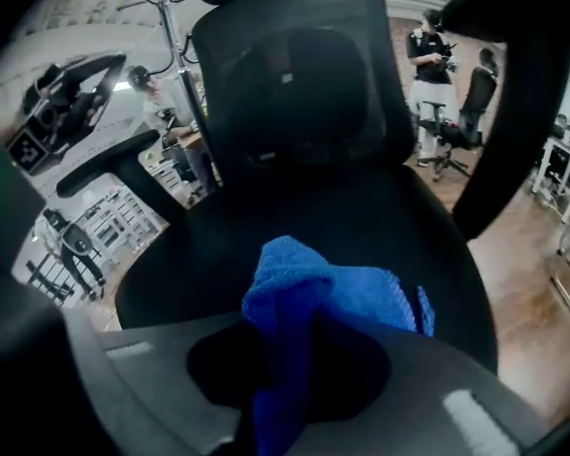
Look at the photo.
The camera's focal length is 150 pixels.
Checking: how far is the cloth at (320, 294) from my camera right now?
That's 79 mm.
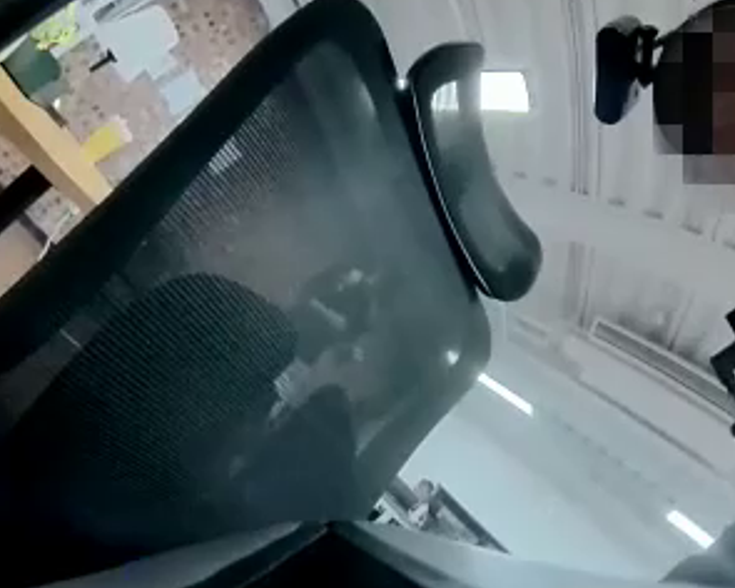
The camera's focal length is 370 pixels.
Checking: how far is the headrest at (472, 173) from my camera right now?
That's 436 mm.
